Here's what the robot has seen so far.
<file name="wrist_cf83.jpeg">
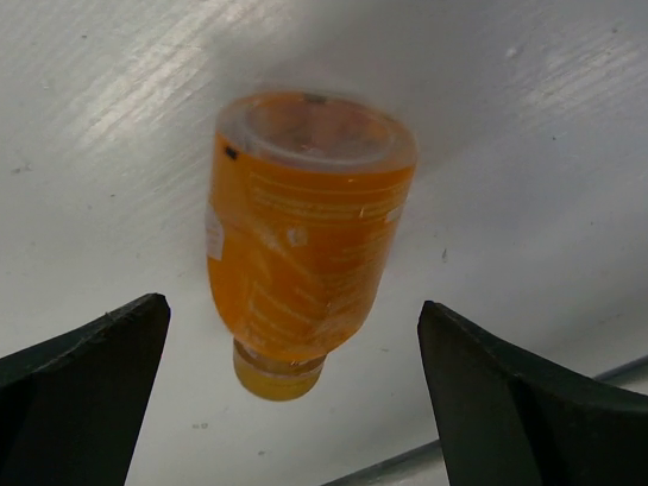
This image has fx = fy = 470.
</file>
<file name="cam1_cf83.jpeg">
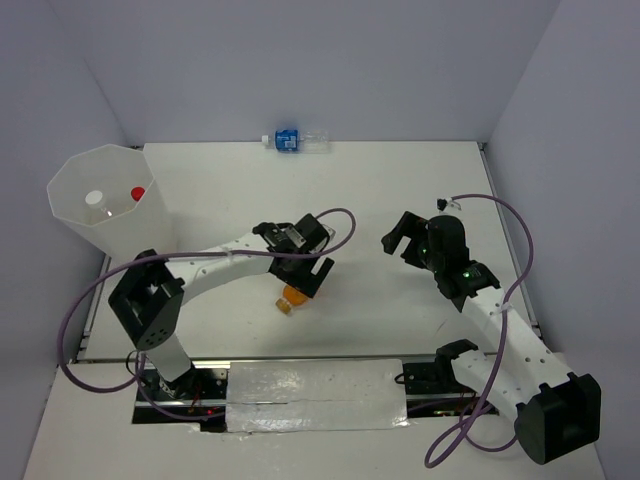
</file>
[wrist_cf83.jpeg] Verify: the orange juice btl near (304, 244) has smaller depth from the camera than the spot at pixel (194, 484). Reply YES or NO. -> YES
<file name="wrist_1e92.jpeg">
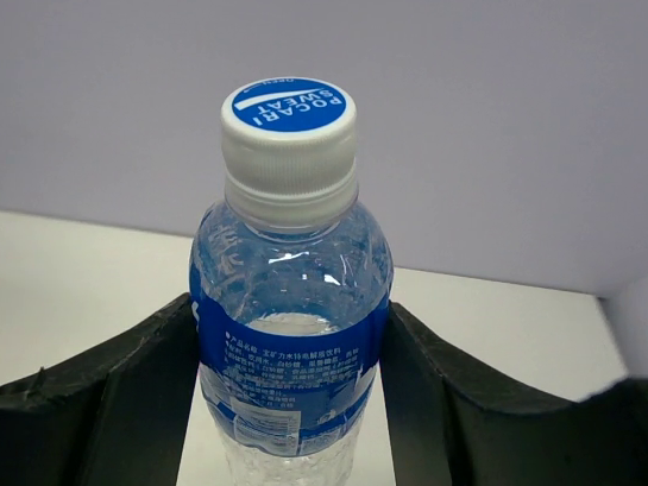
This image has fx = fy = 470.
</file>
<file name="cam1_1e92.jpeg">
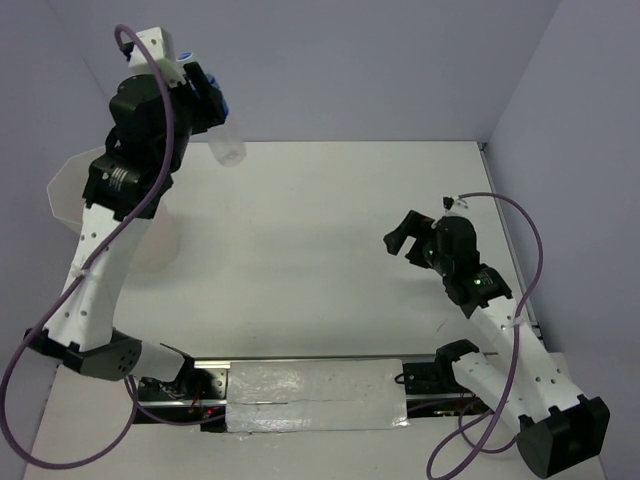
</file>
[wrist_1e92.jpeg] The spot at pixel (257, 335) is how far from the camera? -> I'd say 11.3 cm.
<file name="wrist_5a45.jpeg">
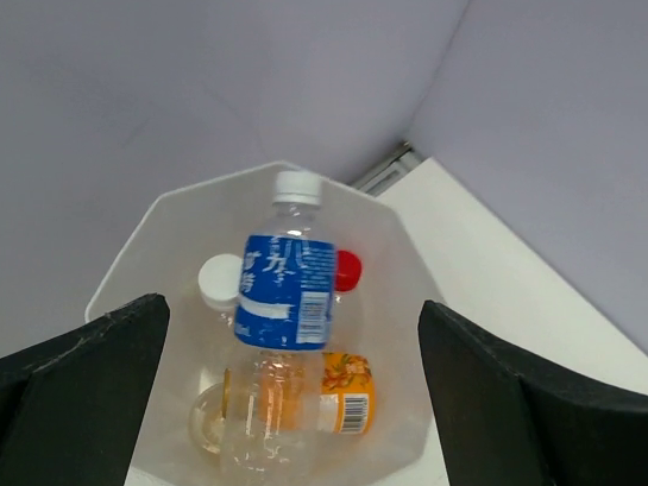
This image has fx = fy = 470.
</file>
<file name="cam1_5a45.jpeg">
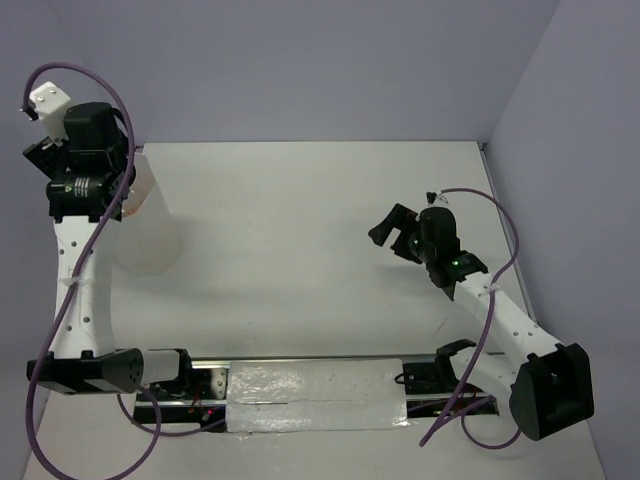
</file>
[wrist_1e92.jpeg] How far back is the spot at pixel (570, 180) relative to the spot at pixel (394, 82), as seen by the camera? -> 13.9 cm, approximately.
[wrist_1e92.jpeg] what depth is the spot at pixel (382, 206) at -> About 68.6 cm from the camera.
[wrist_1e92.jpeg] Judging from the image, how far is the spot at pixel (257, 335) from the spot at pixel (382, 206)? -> About 58.7 cm, straight-line.
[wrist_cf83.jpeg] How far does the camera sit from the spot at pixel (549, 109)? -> Estimated at 17.2 cm.
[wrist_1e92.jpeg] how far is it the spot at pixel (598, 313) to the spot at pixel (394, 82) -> Looks like 66.9 cm.
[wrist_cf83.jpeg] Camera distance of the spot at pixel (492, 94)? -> 16.8 cm, roughly.
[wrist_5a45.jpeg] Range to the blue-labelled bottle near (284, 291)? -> The camera is 26.9 cm from the blue-labelled bottle near (284, 291).
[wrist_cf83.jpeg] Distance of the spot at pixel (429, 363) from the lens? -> The depth is 13.6 cm.
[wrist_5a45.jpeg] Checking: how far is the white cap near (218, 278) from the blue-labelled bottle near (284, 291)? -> Roughly 8.9 cm in a straight line.
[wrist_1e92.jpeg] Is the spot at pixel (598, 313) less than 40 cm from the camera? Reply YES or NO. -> NO
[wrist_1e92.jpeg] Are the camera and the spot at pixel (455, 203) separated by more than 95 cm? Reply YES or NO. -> NO
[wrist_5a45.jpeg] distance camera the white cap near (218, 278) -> Somewhere near 33.9 cm.
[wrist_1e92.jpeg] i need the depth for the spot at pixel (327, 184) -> About 10.4 cm from the camera.
